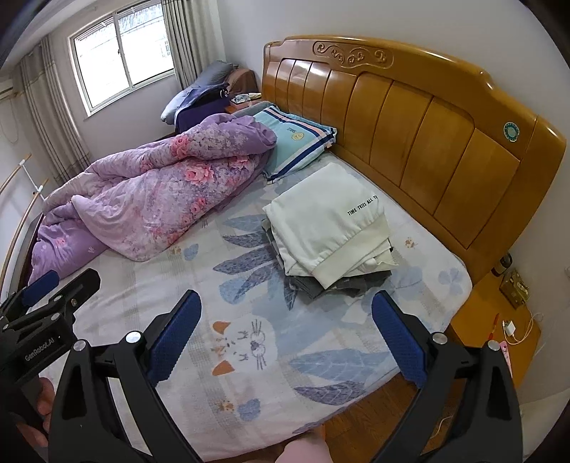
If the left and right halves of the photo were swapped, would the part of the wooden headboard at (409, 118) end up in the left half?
yes

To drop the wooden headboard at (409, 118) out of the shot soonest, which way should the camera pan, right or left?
left

